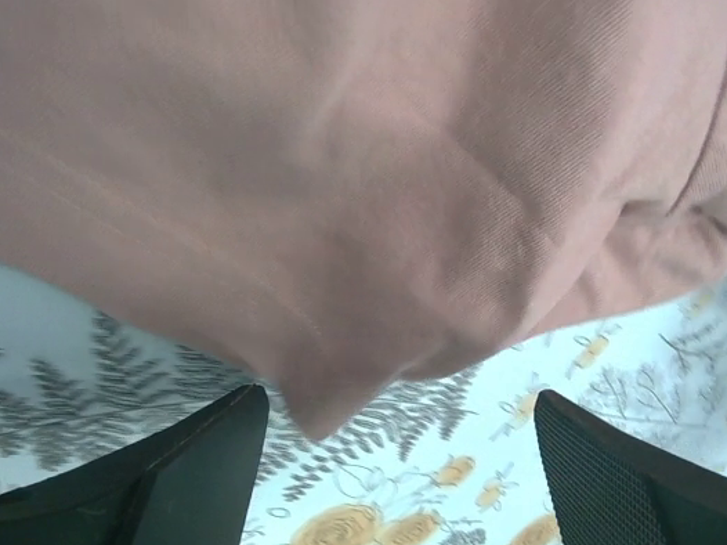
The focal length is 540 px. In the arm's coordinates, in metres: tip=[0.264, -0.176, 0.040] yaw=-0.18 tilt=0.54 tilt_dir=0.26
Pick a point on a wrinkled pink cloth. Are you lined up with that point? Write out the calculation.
Wrinkled pink cloth: pixel (346, 195)
Where the gripper would land: (382, 380)
Error right in the image ~ -0.003 m
Error up in the image ~ 0.052 m
Image right, in the arm's axes = (cos(yaw), sin(yaw)) = (cos(-0.18), sin(-0.18)) = (0.984, -0.179)
Image up, in the arm's axes = (-sin(yaw), cos(yaw)) = (0.179, 0.984)
Move = error right * image right + error up * image up = -0.003 * (0.984, -0.179) + 0.052 * (0.179, 0.984) = (0.006, 0.052) m
New position = tip + move = (0.264, -0.176) + (0.006, 0.052) = (0.270, -0.124) m
Length of the move = sqrt(0.006**2 + 0.052**2) = 0.052 m
Lined up (within 0.02 m)? 0.052 >= 0.02, so no
